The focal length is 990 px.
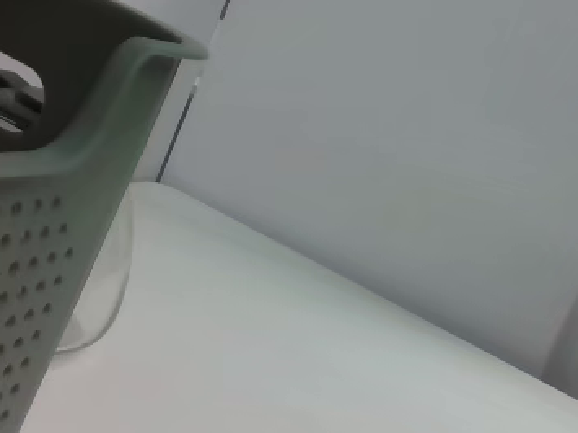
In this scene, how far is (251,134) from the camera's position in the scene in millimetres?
905

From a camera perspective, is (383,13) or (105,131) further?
(383,13)

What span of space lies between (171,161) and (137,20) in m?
0.570

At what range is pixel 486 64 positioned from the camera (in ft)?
2.768

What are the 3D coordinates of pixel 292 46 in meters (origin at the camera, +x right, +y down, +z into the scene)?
(0.003, -0.152, 0.881)

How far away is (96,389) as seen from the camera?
0.500 metres

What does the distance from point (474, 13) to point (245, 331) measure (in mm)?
360

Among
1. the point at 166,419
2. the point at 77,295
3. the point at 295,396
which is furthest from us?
the point at 295,396

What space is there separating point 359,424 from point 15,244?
1.135ft

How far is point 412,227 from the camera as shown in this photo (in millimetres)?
885

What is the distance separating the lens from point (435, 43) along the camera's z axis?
85.0 centimetres

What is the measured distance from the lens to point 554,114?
839 millimetres

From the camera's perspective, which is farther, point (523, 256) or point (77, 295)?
point (523, 256)

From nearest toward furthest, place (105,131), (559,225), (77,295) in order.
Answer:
1. (105,131)
2. (77,295)
3. (559,225)

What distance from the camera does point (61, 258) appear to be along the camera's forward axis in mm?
318

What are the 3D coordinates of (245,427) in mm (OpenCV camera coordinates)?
(-23, 111, 525)

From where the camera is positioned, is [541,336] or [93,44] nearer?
[93,44]

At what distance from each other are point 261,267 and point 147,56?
521 mm

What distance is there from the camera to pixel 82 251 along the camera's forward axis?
33.0 centimetres

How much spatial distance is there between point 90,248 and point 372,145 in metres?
0.568

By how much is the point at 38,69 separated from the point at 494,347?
60.5cm

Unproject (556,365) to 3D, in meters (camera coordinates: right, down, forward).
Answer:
(0.244, 0.136, 0.903)

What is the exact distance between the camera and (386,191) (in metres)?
0.885
